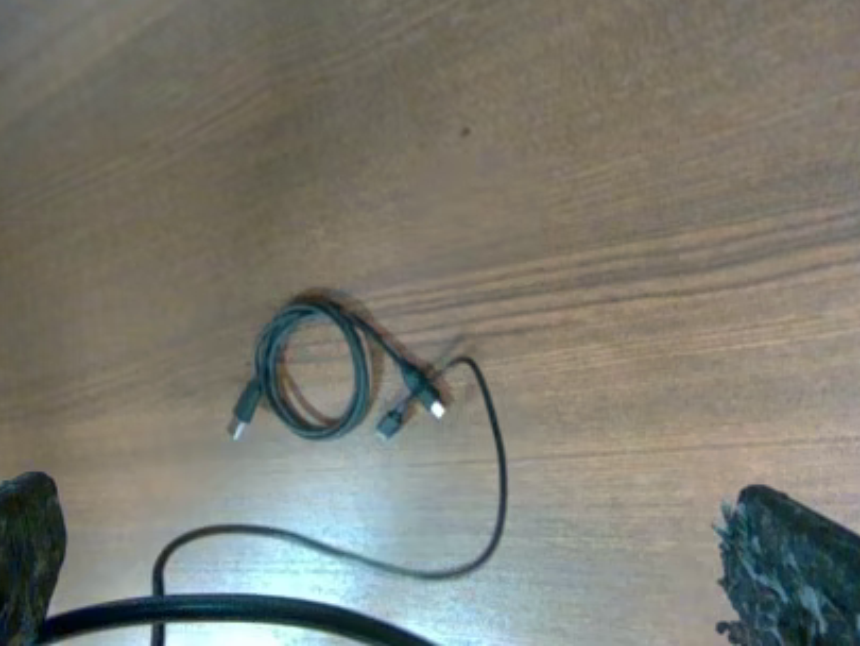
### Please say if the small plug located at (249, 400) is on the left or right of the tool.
left

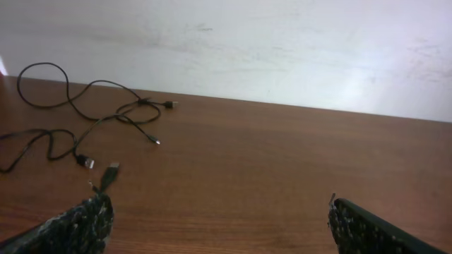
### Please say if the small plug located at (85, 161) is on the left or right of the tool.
left

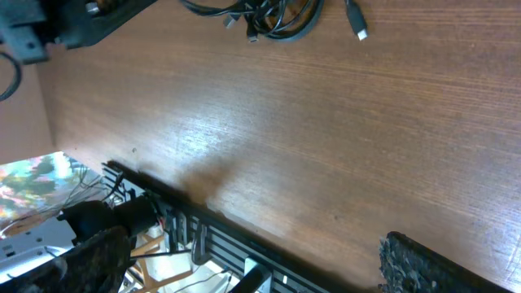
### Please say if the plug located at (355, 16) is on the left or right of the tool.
right

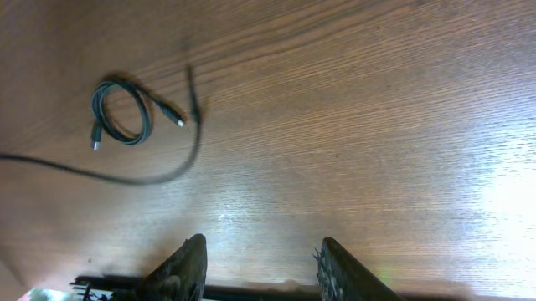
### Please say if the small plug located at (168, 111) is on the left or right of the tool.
left

